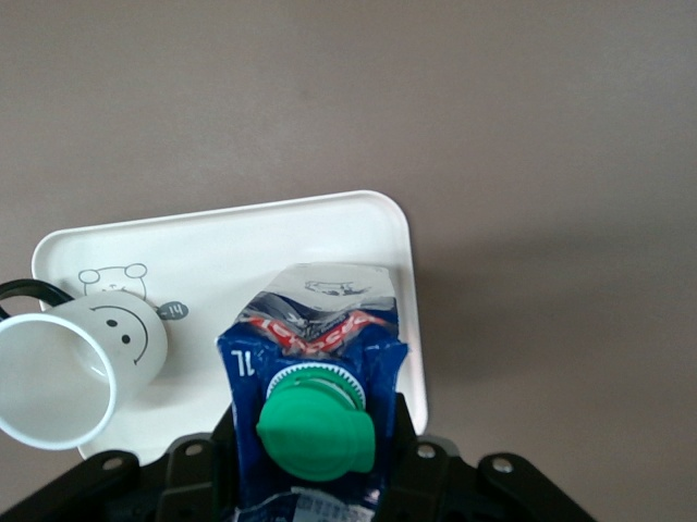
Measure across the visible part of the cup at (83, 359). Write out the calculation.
Real span ≈ 10.2 cm
Edges: (83, 297), (83, 443)
Span in pixels = 443 − 297 = 146 px
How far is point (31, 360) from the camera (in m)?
0.303
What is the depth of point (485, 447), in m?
0.361
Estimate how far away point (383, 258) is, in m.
0.334
